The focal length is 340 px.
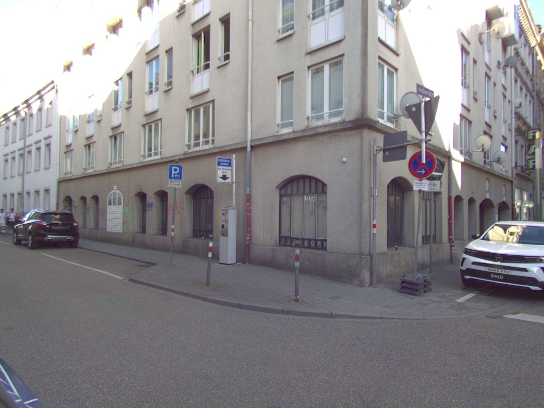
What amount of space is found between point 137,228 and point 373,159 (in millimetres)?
11278

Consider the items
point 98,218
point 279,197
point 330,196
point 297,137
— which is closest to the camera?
point 330,196

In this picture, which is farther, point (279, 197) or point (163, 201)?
point (163, 201)

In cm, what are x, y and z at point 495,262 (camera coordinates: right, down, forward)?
(457, 116, 691)

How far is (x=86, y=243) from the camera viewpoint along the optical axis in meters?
17.5

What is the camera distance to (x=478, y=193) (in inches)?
550

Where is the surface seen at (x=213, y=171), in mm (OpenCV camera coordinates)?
(-1930, -1055, 11250)

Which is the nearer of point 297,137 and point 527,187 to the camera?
point 297,137

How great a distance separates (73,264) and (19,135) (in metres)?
24.4

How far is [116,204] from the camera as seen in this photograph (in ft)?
52.9

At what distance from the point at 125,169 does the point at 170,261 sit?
253 inches

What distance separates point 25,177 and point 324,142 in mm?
27779

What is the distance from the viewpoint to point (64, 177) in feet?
70.6

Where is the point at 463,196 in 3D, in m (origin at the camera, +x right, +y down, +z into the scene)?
(7.13, -0.27, 12.58)

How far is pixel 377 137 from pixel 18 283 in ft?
27.7

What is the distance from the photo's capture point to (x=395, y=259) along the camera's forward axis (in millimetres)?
8335

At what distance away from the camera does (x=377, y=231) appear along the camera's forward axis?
24.6 feet

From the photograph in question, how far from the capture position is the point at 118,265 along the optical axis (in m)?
10.5

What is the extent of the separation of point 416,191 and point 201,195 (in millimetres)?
8103

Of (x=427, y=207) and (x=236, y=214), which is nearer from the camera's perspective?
(x=236, y=214)

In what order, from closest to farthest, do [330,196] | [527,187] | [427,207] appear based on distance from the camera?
[330,196]
[427,207]
[527,187]

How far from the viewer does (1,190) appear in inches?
1241

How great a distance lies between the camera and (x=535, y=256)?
261 inches
